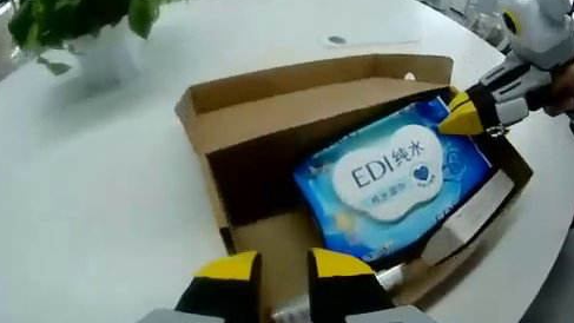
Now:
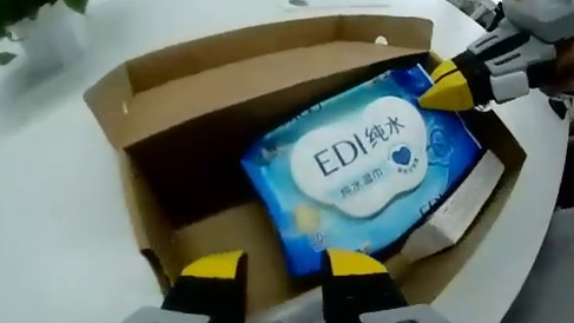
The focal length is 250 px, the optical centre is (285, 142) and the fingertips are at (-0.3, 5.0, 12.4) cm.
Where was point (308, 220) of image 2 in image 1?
[345, 223]
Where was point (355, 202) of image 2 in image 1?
[383, 209]
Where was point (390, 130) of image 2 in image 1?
[412, 152]
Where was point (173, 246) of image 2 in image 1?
[238, 238]
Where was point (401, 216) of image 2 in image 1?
[419, 222]
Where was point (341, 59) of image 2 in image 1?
[375, 93]
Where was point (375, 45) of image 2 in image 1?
[404, 81]
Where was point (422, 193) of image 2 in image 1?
[438, 204]
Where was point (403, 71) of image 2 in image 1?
[425, 103]
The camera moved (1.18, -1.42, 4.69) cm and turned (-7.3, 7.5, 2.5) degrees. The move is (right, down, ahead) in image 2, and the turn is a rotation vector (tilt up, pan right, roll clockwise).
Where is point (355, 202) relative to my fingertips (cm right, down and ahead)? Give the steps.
In image 1: (383, 209)
Lens distortion: too large to triangulate
Depth by eye ~ 15.8 cm
Right of the camera ~ 4.6 cm
Down from the camera ~ 4.0 cm
From the fingertips = (right, down, depth) - fingertips = (4.6, 4.0, 15.8) - (-0.3, 5.0, 12.4) = (4.9, -1.0, 3.4) cm
Between the fingers? no
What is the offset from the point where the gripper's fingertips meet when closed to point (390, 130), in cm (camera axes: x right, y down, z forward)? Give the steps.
In image 1: (412, 152)
Lens distortion: too large to triangulate
Depth by eye ~ 17.7 cm
Right of the camera ~ 8.0 cm
Down from the camera ~ -0.9 cm
From the fingertips = (right, down, depth) - fingertips = (8.0, -0.9, 17.7) - (-0.3, 5.0, 12.4) = (8.3, -5.9, 5.3) cm
Between the fingers? no
